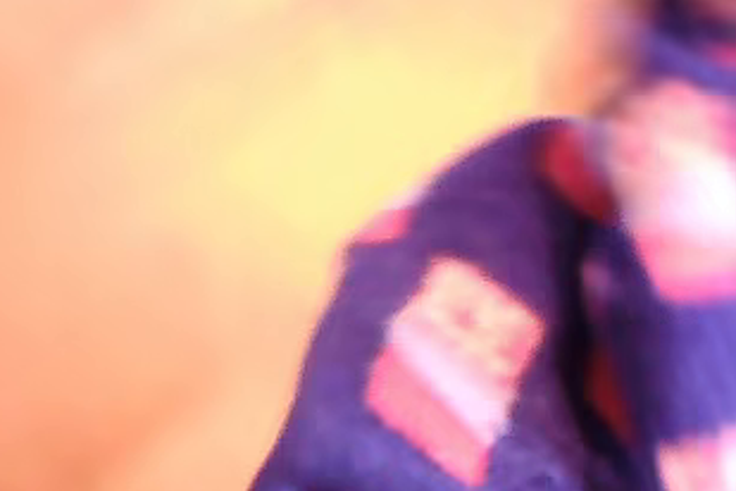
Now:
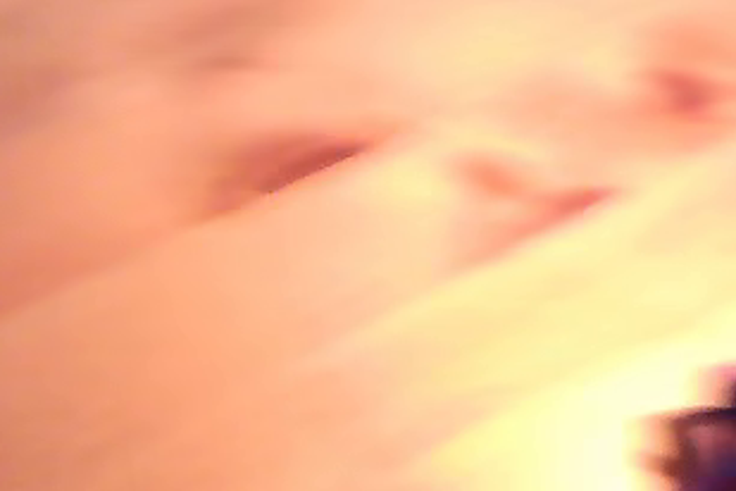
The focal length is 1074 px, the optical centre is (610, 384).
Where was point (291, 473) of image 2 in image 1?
out of view
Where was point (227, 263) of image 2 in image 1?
out of view
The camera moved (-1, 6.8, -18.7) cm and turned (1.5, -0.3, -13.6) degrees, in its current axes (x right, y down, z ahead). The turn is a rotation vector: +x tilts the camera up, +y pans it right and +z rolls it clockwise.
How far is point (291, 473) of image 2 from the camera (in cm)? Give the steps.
Same point in image 1: out of view, so can't triangulate
Depth by eye: about 28.2 cm
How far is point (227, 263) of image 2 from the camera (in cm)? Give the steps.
Same point in image 1: out of view, so can't triangulate
Depth by eye: about 29.7 cm
